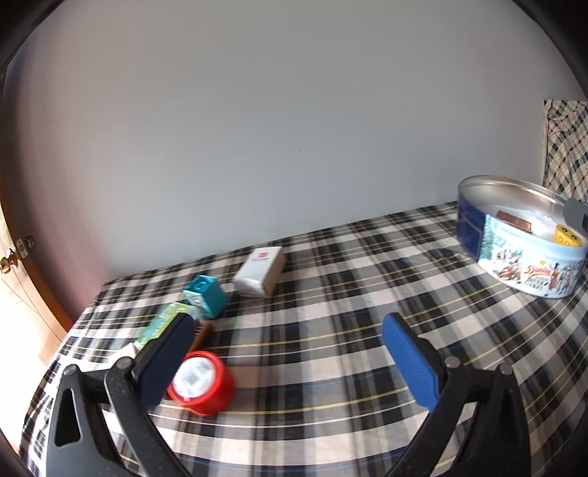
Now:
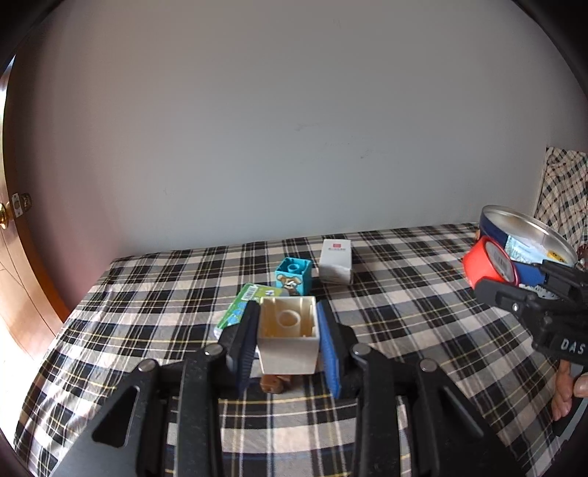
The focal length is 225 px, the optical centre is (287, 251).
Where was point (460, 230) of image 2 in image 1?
[441, 212]
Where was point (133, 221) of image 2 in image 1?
[113, 249]
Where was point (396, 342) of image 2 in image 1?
[286, 368]
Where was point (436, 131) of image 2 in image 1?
[388, 100]
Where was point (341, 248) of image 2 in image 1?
[265, 258]
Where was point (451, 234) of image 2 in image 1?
[426, 219]
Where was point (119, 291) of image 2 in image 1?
[101, 311]
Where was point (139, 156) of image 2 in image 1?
[104, 194]
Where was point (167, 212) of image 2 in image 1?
[134, 238]
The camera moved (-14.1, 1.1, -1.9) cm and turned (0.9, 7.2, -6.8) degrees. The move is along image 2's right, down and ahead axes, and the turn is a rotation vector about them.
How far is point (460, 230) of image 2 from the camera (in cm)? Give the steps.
In image 1: (441, 212)
Lens distortion: too large to triangulate
Depth by eye ≈ 38.6 cm
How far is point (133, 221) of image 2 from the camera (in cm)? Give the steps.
In image 1: (113, 249)
Lens distortion: too large to triangulate
Depth by eye ≈ 37.4 cm
